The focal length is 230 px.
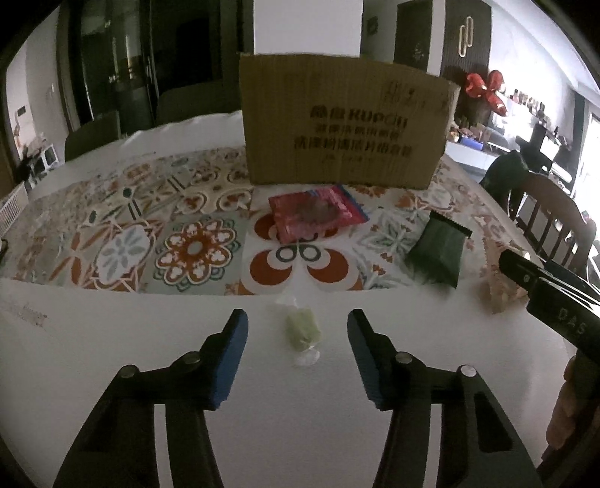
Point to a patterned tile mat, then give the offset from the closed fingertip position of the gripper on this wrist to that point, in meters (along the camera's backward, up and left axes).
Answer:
[123, 240], offset (-0.067, 0.051, 0.187)

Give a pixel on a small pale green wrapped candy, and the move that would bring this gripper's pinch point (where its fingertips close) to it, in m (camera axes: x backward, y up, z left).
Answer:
(302,330), offset (-0.006, -0.011, -0.003)

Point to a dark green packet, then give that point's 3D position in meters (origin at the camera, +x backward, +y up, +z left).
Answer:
(438, 249), at (-0.176, 0.005, -0.125)

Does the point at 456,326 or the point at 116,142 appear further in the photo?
the point at 116,142

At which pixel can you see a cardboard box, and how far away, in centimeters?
(345, 124), 19.9 centimeters

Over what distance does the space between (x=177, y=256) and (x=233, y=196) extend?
0.095 metres

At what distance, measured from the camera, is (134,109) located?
3.520 feet

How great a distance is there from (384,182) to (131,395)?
0.956ft

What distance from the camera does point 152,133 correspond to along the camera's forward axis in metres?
0.487

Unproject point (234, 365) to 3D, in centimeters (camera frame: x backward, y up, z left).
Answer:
(-8.5, -4.5, 2.6)

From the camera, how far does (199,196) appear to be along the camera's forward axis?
0.802 ft

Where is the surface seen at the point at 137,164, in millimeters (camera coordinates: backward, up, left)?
(-335, 171, 301)

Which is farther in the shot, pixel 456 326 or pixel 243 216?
pixel 243 216

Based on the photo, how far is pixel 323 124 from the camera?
20.0 centimetres

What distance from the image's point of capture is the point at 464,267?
175 millimetres

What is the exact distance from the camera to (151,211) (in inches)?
8.99

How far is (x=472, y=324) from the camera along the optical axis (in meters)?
0.136

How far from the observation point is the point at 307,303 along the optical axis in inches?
6.09

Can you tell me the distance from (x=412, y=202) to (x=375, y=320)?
16.4 cm

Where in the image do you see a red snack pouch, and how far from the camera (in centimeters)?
[315, 214], 19.5 centimeters

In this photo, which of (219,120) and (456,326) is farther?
(219,120)

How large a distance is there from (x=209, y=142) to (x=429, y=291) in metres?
0.420
